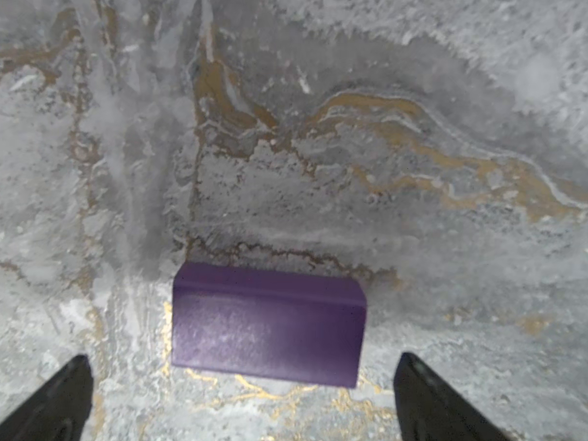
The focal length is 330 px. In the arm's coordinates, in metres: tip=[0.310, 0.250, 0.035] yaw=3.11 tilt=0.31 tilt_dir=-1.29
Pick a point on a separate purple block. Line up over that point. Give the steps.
Separate purple block: at (268, 324)
Where the gripper would land: (251, 353)
Gap right in the picture ≈ 0.005 m
Gap up in the picture ≈ 0.010 m
Picture right, in the arm's axes = (cos(yaw), sin(yaw)) = (cos(3.11), sin(3.11)) = (-1.000, 0.032)
Picture up, in the arm's axes = (-sin(yaw), cos(yaw)) = (-0.032, -1.000)
Move = gap right × picture right + gap up × picture up = 0.005 × (-1.000, 0.032) + 0.010 × (-0.032, -1.000) = (-0.005, -0.010) m
Goal = tip + move = (0.310, 0.250) + (-0.005, -0.010) = (0.305, 0.240) m
Length of the move = √((-0.005)² + (-0.010)²) = 0.011 m
Lined up before the move (within 0.02 m)? 0.011 < 0.02, so yes
